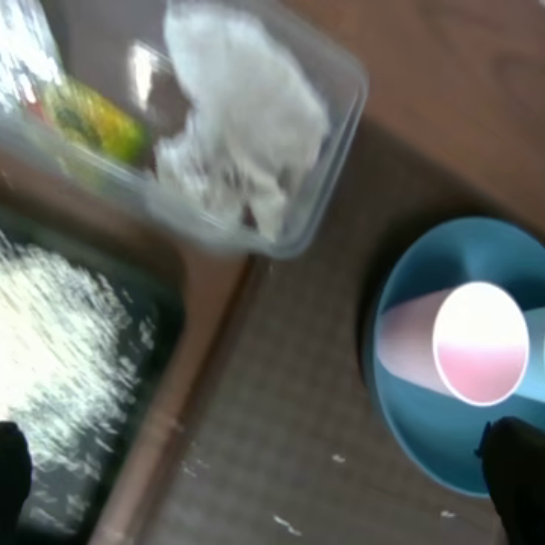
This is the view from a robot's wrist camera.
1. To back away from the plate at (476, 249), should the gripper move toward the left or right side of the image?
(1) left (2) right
1
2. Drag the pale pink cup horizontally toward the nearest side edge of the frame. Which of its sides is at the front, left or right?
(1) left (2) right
2
